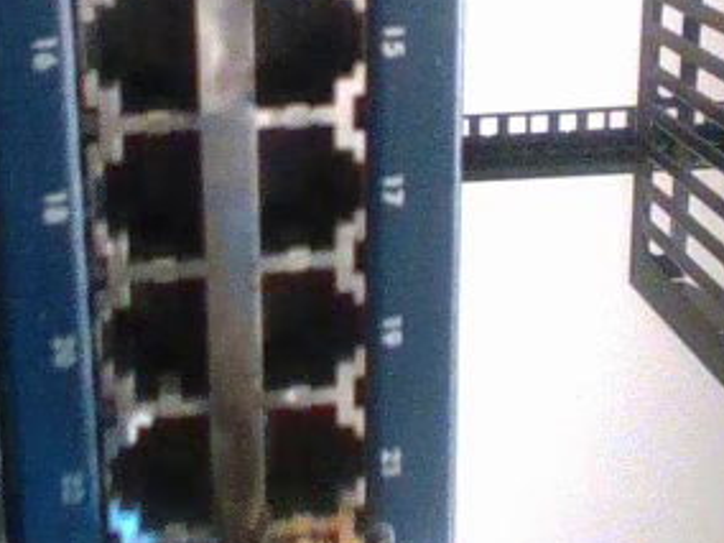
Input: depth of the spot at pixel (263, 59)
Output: about 0.14 m
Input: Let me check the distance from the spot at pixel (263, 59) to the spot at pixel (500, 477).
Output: about 3.17 m
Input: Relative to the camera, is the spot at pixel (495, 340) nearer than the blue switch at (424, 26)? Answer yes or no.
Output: no
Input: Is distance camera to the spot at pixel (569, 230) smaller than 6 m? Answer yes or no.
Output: yes
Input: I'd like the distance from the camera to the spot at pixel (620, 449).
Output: about 3.30 m
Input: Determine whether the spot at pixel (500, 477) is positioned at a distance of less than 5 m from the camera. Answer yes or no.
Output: yes
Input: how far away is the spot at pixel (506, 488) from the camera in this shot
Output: about 3.27 m
